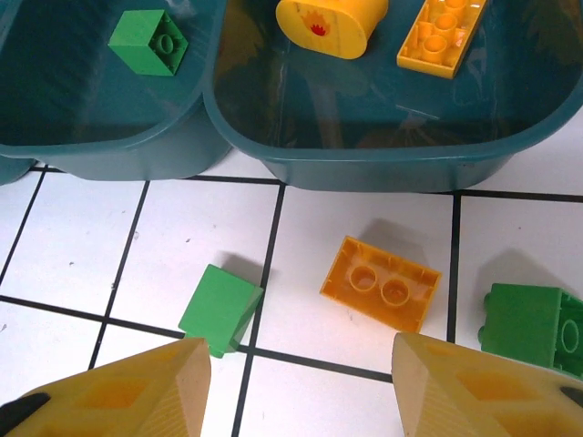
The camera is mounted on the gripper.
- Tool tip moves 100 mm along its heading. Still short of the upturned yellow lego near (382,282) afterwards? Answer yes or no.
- No
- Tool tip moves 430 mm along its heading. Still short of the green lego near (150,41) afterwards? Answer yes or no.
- No
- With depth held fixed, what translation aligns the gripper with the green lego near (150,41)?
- Roughly 99 mm to the left and 74 mm up.
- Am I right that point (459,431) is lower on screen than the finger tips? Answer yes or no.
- Yes.
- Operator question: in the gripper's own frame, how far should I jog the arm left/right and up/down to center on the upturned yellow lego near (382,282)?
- Aligning the claw with the upturned yellow lego near (382,282) in the tool frame takes 40 mm to the right and 28 mm down.
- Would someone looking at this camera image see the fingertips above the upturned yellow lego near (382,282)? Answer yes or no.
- No.
